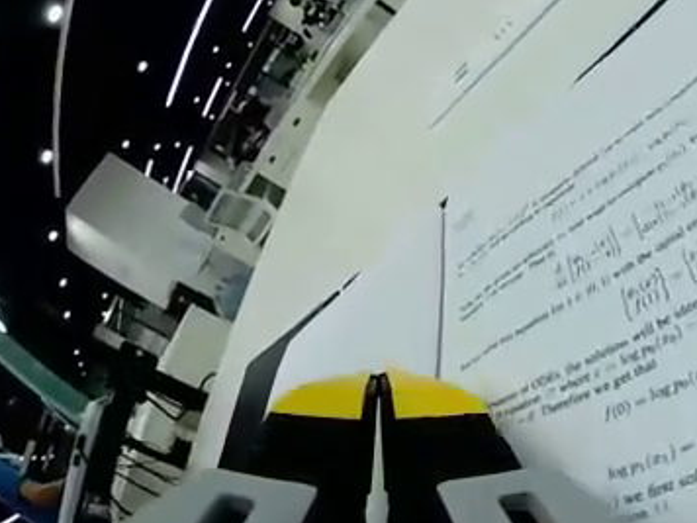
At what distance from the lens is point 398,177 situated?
301 millimetres

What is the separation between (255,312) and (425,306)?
15.24 inches

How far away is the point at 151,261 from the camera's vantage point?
4032 millimetres

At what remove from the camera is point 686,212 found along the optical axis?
0.257 ft

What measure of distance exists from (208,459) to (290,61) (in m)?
5.09

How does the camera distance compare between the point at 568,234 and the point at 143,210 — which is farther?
the point at 143,210

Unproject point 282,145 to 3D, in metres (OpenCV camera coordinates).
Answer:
(-0.436, -0.748, 2.616)

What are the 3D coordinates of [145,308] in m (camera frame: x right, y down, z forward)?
(-2.490, 0.653, 4.677)

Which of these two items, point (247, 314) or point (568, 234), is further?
point (247, 314)

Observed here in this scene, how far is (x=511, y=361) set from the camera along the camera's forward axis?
11.7 centimetres

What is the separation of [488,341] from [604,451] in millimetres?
61

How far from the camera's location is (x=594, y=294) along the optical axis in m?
0.10

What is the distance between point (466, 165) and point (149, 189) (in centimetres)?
488.7

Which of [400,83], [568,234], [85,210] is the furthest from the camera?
[85,210]

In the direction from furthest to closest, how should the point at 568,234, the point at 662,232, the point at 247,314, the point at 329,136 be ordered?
the point at 329,136 → the point at 247,314 → the point at 568,234 → the point at 662,232

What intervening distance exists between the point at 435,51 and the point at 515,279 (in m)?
0.33

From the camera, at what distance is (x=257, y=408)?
1.095ft

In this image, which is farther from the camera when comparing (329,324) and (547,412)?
(329,324)

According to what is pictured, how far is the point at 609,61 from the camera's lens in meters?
0.13

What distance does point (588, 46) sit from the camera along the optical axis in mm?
151

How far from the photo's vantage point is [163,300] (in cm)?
436.4

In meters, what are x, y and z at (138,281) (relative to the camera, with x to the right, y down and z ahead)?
(-2.366, 0.292, 4.254)

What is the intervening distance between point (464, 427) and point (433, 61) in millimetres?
374
